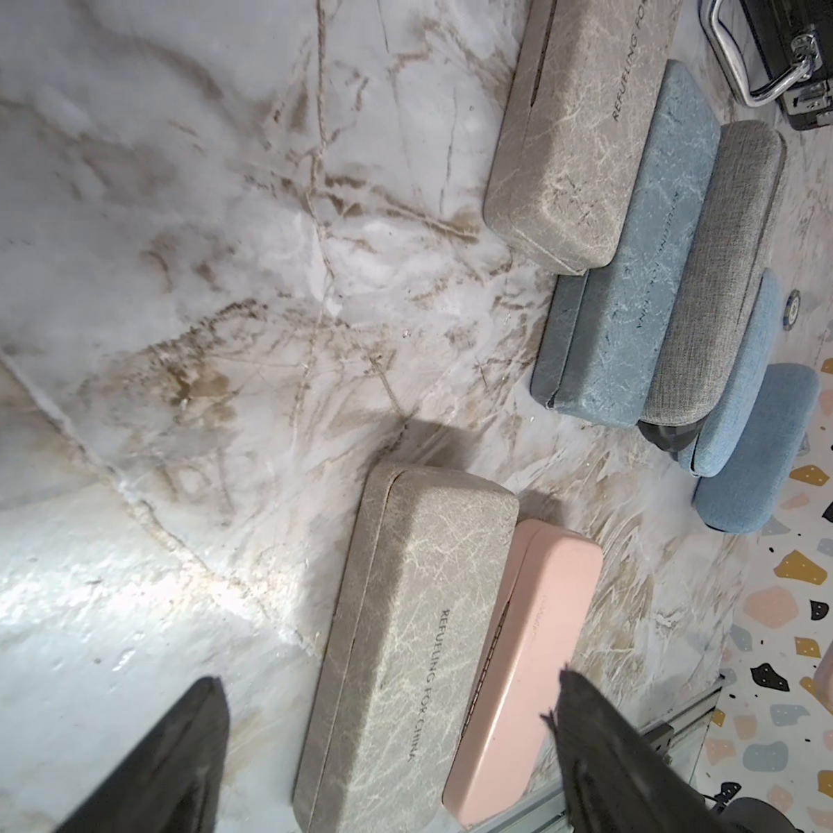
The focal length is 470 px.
Prompt: Is the pink case @ x=554, y=562 left or right of the robot hand?
Response: Confirmed: right.

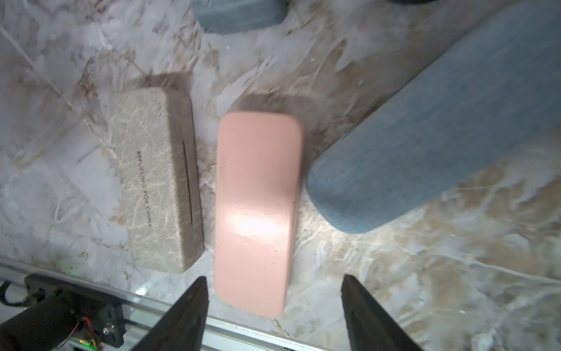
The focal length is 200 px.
Prompt: Is the pink case @ x=260, y=138 left or right of the robot hand?
Response: Confirmed: left.

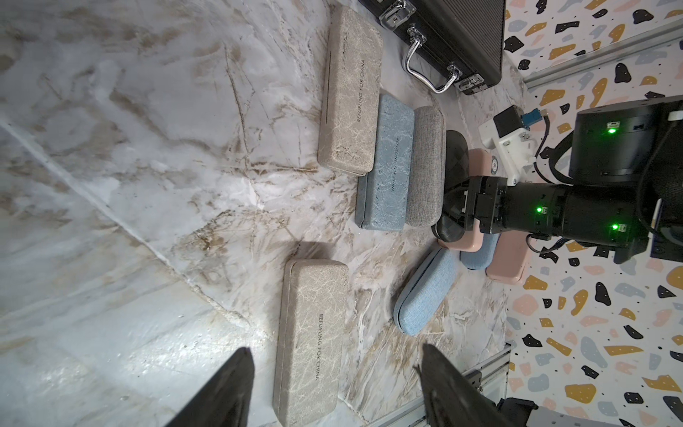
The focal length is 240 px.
Prompt: Is the light blue case @ x=425, y=291 left or right of the robot hand?
Response: Confirmed: right.

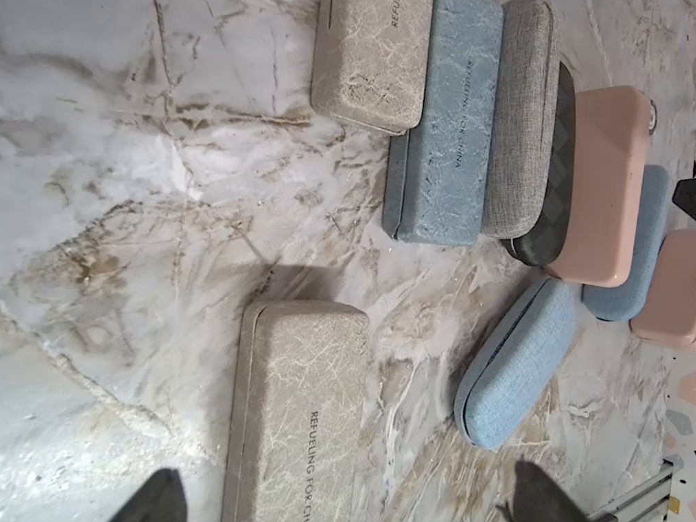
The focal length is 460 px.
Prompt: Is the pink case @ x=612, y=112 left or right of the robot hand?
Response: Confirmed: right.

